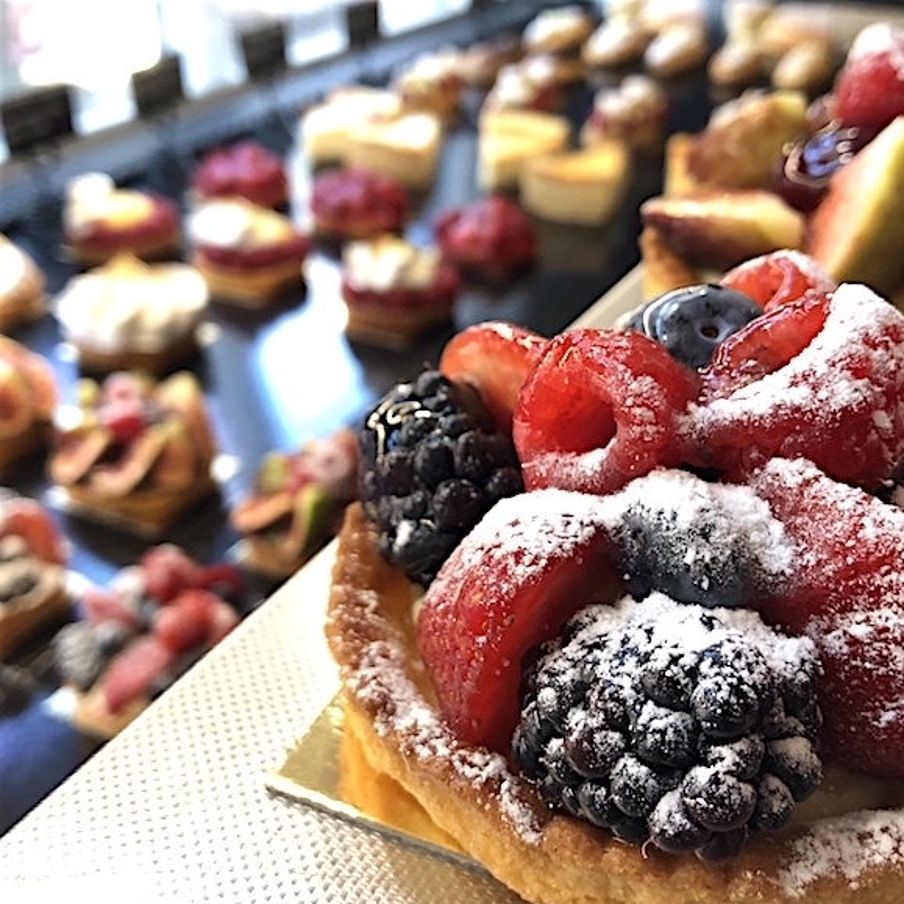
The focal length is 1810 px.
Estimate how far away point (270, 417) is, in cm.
41.7
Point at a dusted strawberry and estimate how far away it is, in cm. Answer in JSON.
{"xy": [901, 640], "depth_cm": 18.1}
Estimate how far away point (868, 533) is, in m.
0.182
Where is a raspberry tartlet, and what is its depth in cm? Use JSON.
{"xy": [714, 623], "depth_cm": 17.9}
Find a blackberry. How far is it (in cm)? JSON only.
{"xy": [672, 723], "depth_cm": 17.2}
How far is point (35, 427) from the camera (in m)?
0.406
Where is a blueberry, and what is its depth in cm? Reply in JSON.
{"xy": [694, 320], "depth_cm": 21.0}
